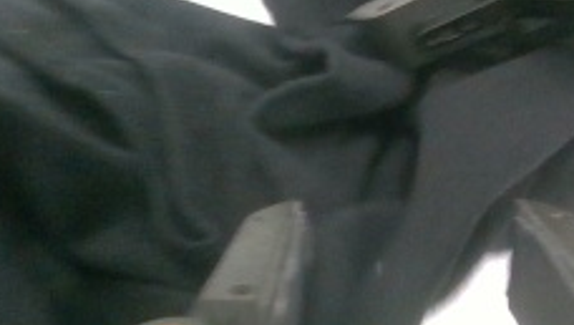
[request] So how far away from us is the spot at pixel (182, 71) in this picture?
(a) 6.2cm (b) 26.5cm (c) 10.1cm (d) 16.4cm
[reply] d
[request] So how far away from us is the spot at pixel (202, 26) in this picture?
(a) 18.3cm (b) 28.9cm
[reply] a
[request] So how far away from us is the cloth near (49, 162) in this picture?
(a) 7.1cm (b) 13.0cm
[reply] b
[request] So how far away from us is the spot at pixel (157, 240) in this picture?
(a) 39.5cm (b) 19.4cm (c) 27.7cm (d) 13.6cm
[reply] d
[request] So how far away from us is the spot at pixel (94, 185) in this picture?
(a) 13.6cm (b) 3.5cm (c) 8.6cm (d) 5.5cm
[reply] a
[request] So how far away from us is the spot at pixel (207, 66) in this picture?
(a) 28.9cm (b) 16.9cm (c) 9.9cm
[reply] b
[request] what is distance of the spot at pixel (46, 225) to the camera
(a) 6.1cm (b) 13.0cm
[reply] b
[request] How far does the spot at pixel (207, 66) sit from the cloth near (49, 162)?
(a) 9.5cm (b) 5.6cm
[reply] b
